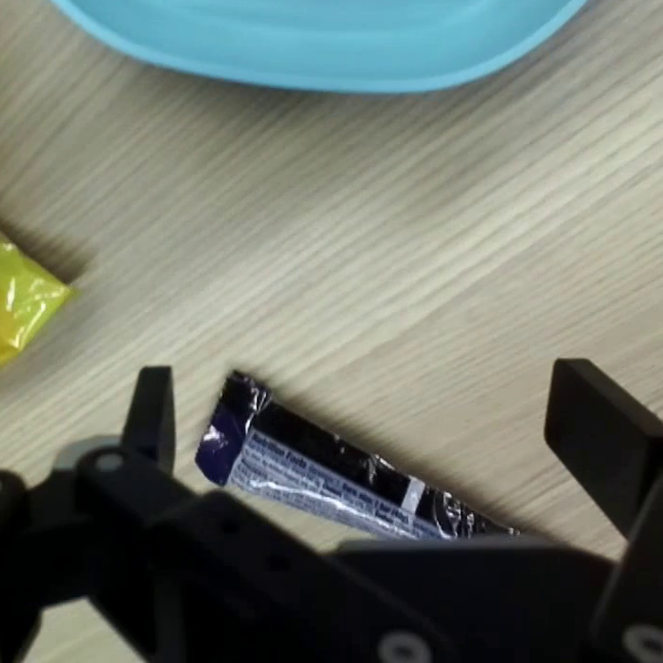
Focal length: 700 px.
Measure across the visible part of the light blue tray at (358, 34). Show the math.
Actual span ≈ 13.4 cm
Opposite edges: (91, 34), (551, 34)
Apparent span = 551 - 91 = 460 px
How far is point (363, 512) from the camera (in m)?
0.270
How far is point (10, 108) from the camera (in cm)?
25.0
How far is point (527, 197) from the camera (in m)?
0.248
